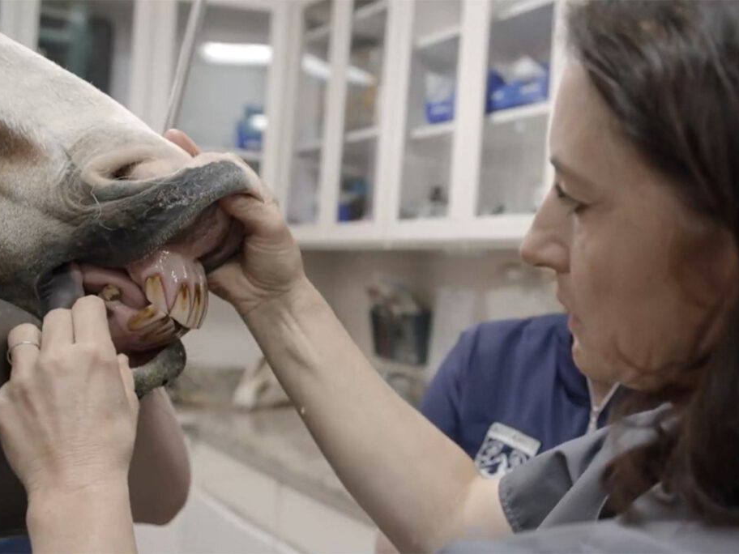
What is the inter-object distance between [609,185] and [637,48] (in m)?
0.06

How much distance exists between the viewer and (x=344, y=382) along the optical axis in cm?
62

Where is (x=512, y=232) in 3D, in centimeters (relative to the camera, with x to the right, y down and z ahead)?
(25, -8, 137)

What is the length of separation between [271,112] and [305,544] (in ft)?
4.39

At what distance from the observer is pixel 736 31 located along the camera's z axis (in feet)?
1.08

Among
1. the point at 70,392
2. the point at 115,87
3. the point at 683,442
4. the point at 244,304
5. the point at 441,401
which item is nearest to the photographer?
the point at 683,442

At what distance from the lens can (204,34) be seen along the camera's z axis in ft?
5.87

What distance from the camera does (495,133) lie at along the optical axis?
1499mm

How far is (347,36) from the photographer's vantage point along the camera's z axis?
1889mm

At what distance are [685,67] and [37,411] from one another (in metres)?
0.37

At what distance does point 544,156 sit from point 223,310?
0.76m

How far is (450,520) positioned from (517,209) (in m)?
0.90

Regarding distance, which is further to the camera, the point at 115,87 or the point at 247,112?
the point at 247,112

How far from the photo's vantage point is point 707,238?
0.35 m

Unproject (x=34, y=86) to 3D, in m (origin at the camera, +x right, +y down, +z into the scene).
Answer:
(-0.24, -0.14, 0.56)

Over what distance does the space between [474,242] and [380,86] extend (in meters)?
0.51

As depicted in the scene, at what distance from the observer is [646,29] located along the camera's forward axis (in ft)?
1.15

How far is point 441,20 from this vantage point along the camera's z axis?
1606mm

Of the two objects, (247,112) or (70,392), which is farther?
(247,112)

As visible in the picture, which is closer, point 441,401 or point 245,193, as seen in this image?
point 245,193

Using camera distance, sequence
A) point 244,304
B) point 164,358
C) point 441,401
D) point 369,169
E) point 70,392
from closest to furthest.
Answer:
point 70,392
point 164,358
point 244,304
point 441,401
point 369,169

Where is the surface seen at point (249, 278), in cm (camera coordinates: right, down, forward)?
(-10, 0, 62)

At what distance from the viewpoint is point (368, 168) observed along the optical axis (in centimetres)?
185
